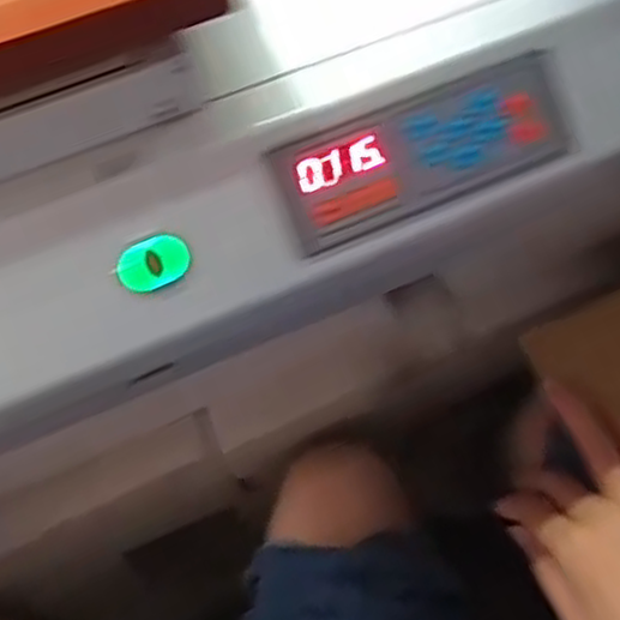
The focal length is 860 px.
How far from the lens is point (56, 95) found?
0.282 meters

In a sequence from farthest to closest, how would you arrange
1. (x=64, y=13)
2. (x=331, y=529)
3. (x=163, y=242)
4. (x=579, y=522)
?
(x=331, y=529), (x=579, y=522), (x=163, y=242), (x=64, y=13)

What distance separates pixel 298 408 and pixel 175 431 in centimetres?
8.7

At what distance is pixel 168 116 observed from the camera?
1.005 feet

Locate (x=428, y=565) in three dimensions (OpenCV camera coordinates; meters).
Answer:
(0.079, 0.164, 0.604)

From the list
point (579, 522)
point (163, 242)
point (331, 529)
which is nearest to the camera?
point (163, 242)

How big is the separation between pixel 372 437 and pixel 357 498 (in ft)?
0.221

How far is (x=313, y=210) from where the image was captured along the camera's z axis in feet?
1.033

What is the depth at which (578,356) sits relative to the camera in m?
0.518

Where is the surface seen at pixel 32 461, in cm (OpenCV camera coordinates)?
(-18.2, 9.6, 60.4)

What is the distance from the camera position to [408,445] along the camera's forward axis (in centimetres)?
97.9

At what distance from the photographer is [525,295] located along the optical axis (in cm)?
62.2

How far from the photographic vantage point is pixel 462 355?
648mm

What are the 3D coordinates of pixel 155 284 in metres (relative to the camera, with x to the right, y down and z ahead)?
(-0.054, -0.010, 0.310)

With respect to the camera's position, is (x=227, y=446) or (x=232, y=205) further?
(x=227, y=446)

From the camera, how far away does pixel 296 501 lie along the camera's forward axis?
61.4cm

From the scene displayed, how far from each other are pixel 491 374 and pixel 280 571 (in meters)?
0.203

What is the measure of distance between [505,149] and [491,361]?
0.345 m

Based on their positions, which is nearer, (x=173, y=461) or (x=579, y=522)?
(x=579, y=522)

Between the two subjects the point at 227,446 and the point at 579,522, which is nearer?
the point at 579,522

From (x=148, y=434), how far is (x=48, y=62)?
0.381 metres

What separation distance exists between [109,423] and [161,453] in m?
0.042

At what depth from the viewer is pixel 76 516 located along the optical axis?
0.621 meters
